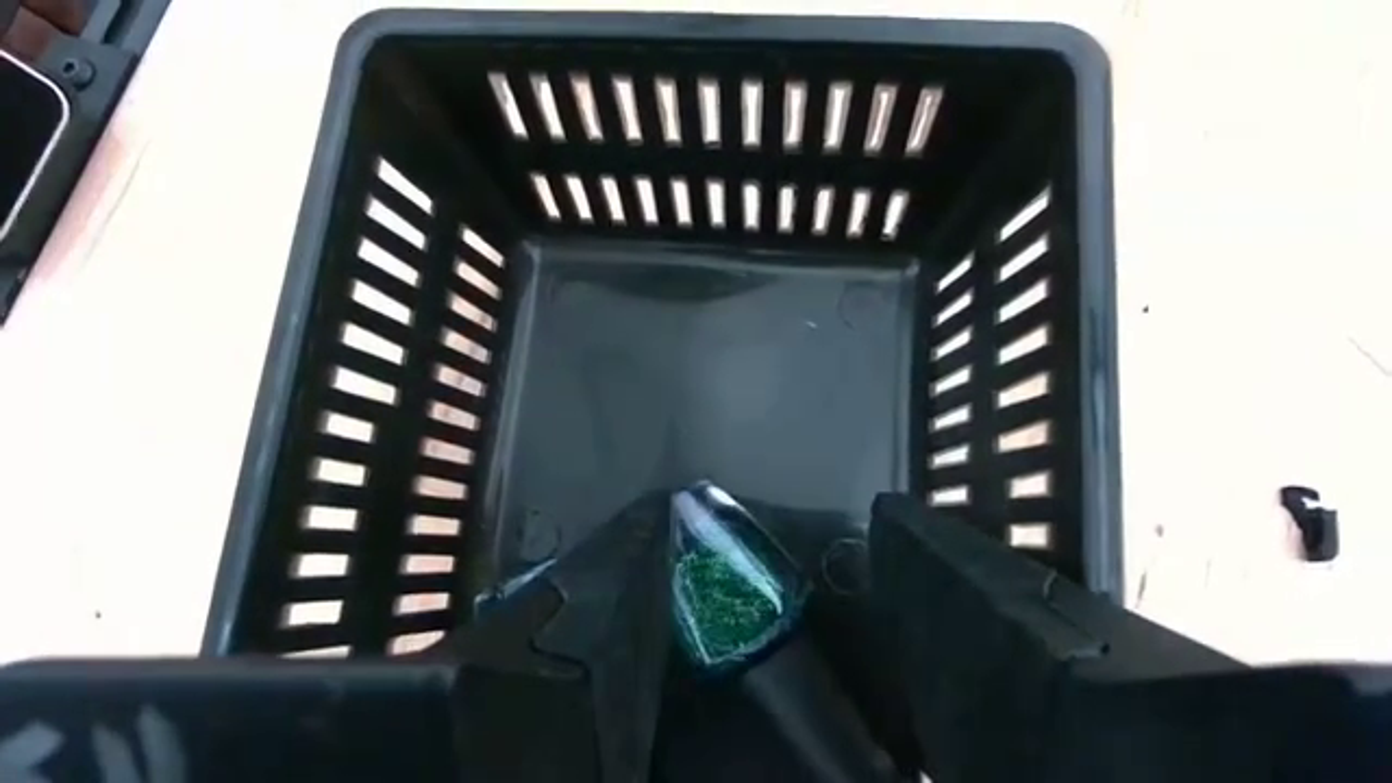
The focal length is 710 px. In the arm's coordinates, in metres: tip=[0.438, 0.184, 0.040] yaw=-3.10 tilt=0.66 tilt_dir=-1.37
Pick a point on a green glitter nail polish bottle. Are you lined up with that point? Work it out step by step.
Green glitter nail polish bottle: pixel (729, 586)
Where the gripper would land, going straight down: (772, 529)
Error right in the picture ≈ -0.007 m
Error up in the picture ≈ -0.011 m
Picture right, in the arm's axes = (cos(yaw), sin(yaw)) = (cos(-3.10), sin(-3.10)) = (-0.999, -0.042)
Picture up, in the arm's axes = (-sin(yaw), cos(yaw)) = (0.042, -0.999)
Move = error right × picture right + error up × picture up = -0.007 × (-0.999, -0.042) + (-0.011) × (0.042, -0.999) = (0.007, 0.011) m
New position = tip + move = (0.438, 0.184) + (0.007, 0.011) = (0.445, 0.195) m
Distance to move = √(0.007² + 0.011²) = 0.013 m
Lined up (within 0.02 m)? 0.013 < 0.02, so yes
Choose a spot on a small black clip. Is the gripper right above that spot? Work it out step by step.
Small black clip: pixel (1306, 523)
Where the gripper would land, going straight down: (772, 529)
Error right in the picture ≈ 0.099 m
Error up in the picture ≈ 0.002 m
Picture right, in the arm's axes = (cos(yaw), sin(yaw)) = (cos(-3.10), sin(-3.10)) = (-0.999, -0.042)
Picture up, in the arm's axes = (-sin(yaw), cos(yaw)) = (0.042, -0.999)
Move = error right × picture right + error up × picture up = 0.099 × (-0.999, -0.042) + 0.002 × (0.042, -0.999) = (-0.099, -0.006) m
New position = tip + move = (0.438, 0.184) + (-0.099, -0.006) = (0.339, 0.178) m
Distance to move = √((-0.099)² + (-0.006)²) = 0.099 m
Lined up (within 0.02 m)? 0.099 ≥ 0.02, so no
